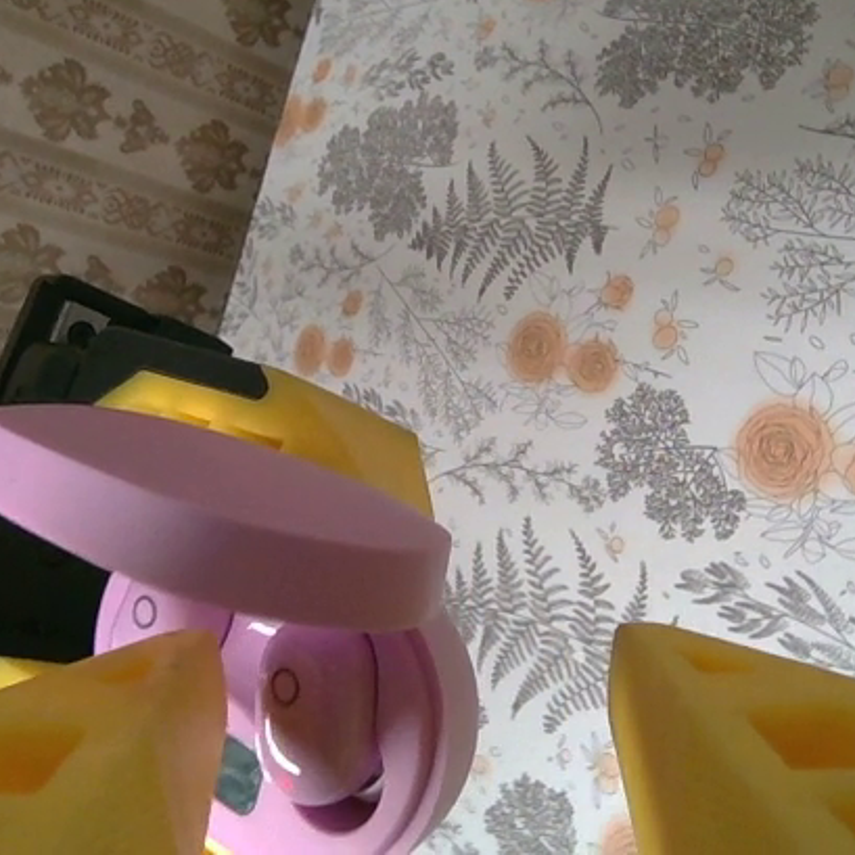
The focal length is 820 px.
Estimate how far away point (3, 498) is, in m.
0.080
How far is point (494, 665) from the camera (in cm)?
43.4
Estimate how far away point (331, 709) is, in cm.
9.4
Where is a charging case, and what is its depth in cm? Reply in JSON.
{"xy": [208, 525], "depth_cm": 7.1}
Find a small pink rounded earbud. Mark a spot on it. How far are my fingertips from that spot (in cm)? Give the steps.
Where the fingertips would meet: at (417, 663), depth ≈ 9.3 cm
Small pink rounded earbud: at (320, 676), depth ≈ 9.4 cm
Forward = object depth - fingertip depth = 9.4 - 9.3 = 0.1 cm
Right of the fingertips ≈ -1.1 cm
Down from the fingertips ≈ 0.2 cm
Distance = √(forward² + right² + down²) = √(0.1² + (-1.1)² + 0.2²) = 1.1 cm
